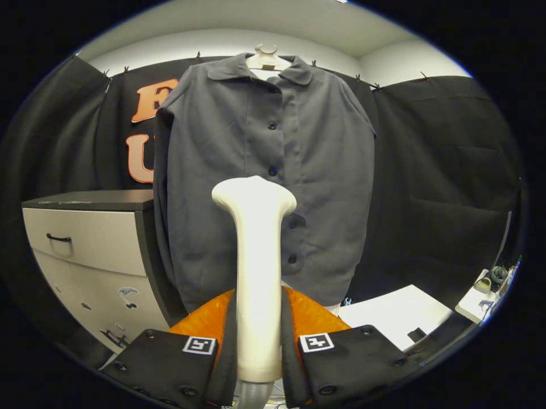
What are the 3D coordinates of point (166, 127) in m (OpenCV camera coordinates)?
(-0.179, -0.155, 0.255)

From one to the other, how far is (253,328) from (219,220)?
0.236 metres

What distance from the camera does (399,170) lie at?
106.1 cm

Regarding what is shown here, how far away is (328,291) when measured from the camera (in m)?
0.344

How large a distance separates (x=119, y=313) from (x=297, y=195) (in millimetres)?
561

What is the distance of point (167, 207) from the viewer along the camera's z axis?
27.1 centimetres

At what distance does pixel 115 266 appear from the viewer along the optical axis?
252 millimetres

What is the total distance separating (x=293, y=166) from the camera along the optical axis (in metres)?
0.328

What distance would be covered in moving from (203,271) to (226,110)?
34.1cm

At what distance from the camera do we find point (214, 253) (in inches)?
11.64

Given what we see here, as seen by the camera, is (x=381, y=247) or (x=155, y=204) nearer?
(x=155, y=204)

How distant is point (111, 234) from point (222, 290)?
245 mm

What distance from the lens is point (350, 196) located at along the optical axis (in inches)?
13.66

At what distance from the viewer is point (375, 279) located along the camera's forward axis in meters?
1.141

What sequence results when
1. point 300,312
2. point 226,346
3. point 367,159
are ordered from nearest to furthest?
point 226,346 → point 300,312 → point 367,159

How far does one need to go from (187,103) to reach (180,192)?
205 mm

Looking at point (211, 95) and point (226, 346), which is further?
point (211, 95)

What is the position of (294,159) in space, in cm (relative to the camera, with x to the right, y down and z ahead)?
(3.9, -9.3, 32.9)

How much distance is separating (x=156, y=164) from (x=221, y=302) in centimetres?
28.9

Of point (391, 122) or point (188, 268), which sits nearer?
point (188, 268)

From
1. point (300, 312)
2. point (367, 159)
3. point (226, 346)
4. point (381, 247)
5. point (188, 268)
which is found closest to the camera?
point (226, 346)

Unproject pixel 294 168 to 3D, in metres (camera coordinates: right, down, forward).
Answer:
(0.039, -0.073, 0.329)

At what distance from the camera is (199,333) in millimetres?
68
